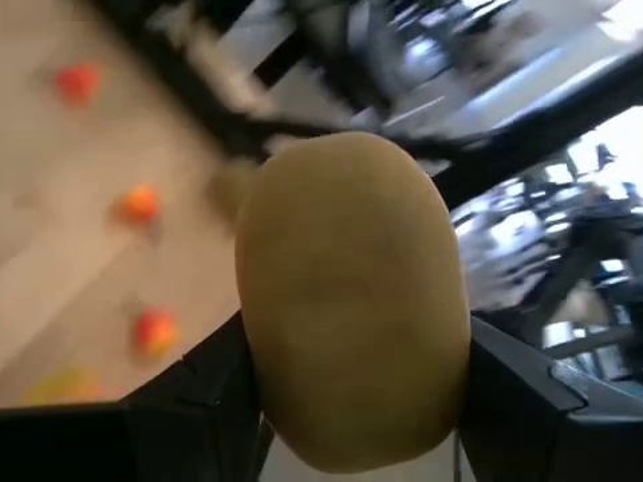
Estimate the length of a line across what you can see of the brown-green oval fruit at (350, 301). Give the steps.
Real size ~ 4.3 cm
Endpoints: (244, 325), (462, 277)
Size in the image = sqrt((462 - 244)**2 + (325 - 277)**2) = 223 px
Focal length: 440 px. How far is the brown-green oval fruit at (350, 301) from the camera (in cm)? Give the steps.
Depth = focal length * real size / size in the image = 440 * 4.3 / 223 = 8.5 cm
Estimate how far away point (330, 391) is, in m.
0.079
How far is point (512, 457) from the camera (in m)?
0.069
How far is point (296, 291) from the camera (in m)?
0.079
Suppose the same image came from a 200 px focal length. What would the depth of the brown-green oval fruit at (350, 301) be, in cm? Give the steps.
Depth = focal length * real size / size in the image = 200 * 4.3 / 223 = 3.9 cm
